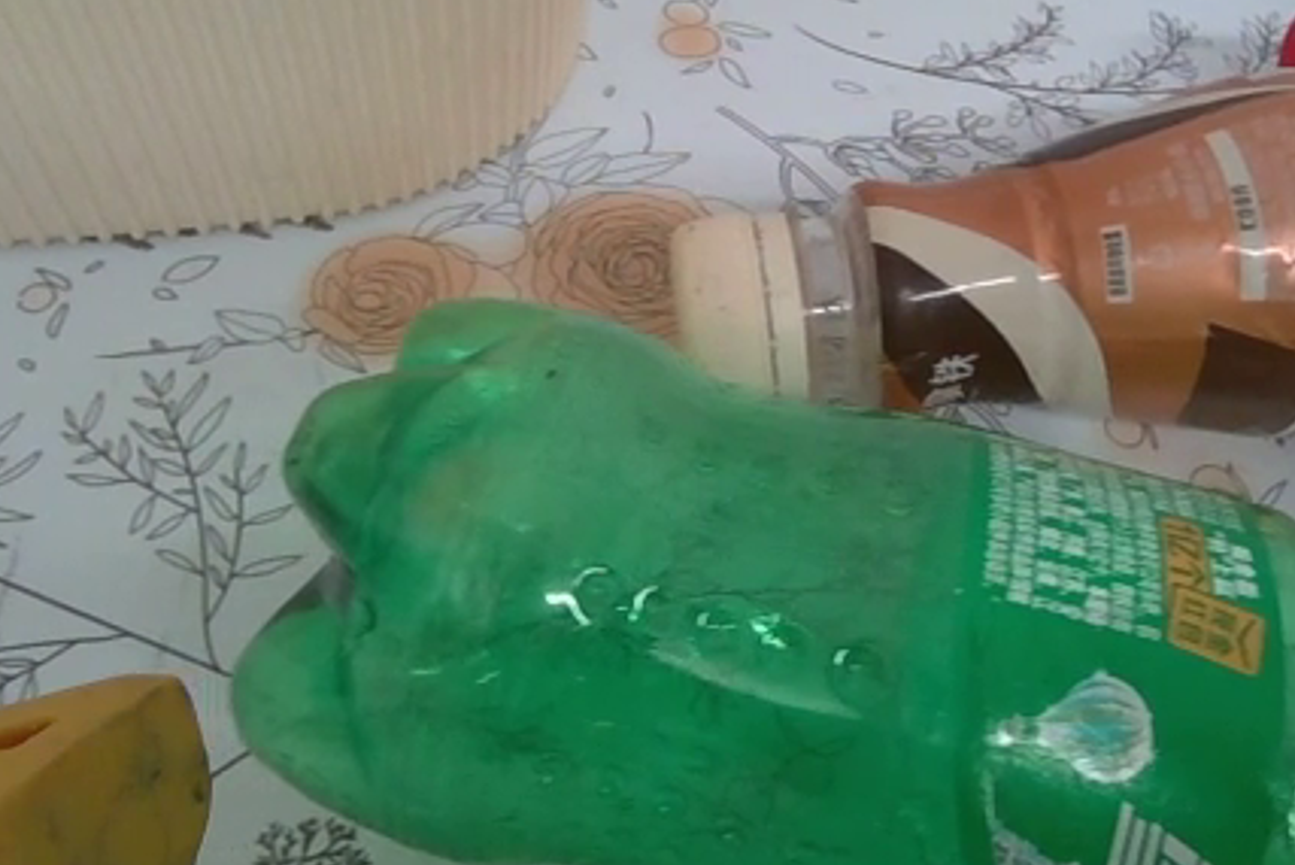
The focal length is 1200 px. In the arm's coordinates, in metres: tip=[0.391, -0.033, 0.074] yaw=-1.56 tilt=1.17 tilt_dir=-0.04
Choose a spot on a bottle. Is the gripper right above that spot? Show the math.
Bottle: at (972, 717)
Going straight down, the gripper lands at: (752, 818)
Error right in the image: about 0.018 m
Error up in the image: about 0.006 m
Image right, in the arm's axes = (cos(yaw), sin(yaw)) = (cos(-1.56), sin(-1.56)) = (0.011, -1.000)
Image up, in the arm's axes = (-sin(yaw), cos(yaw)) = (1.000, 0.011)
Move = error right * image right + error up * image up = 0.018 * (0.011, -1.000) + 0.006 * (1.000, 0.011) = (0.006, -0.018) m
Goal = tip + move = (0.391, -0.033) + (0.006, -0.018) = (0.397, -0.051) m
Length of the move = sqrt(0.006^2 + (-0.018)^2) = 0.019 m
Lined up (within 0.02 m)? 0.019 < 0.02, so yes
